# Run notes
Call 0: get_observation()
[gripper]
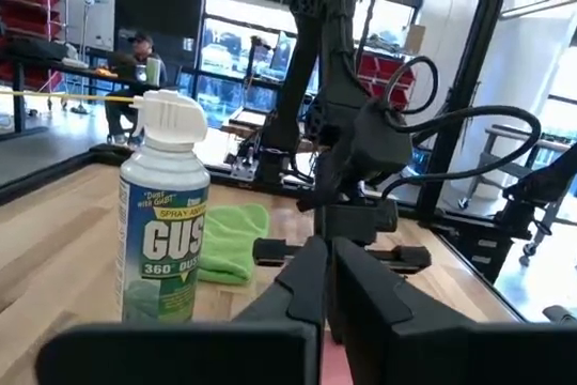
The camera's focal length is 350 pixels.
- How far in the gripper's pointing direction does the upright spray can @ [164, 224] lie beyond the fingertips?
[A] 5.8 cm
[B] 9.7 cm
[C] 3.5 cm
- [B] 9.7 cm
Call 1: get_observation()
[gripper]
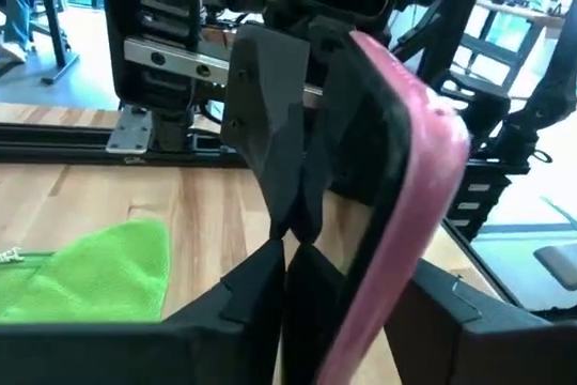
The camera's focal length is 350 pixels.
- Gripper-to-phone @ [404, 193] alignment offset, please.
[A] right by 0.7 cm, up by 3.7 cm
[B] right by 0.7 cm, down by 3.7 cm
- [A] right by 0.7 cm, up by 3.7 cm
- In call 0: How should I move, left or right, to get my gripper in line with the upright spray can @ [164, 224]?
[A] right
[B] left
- [B] left
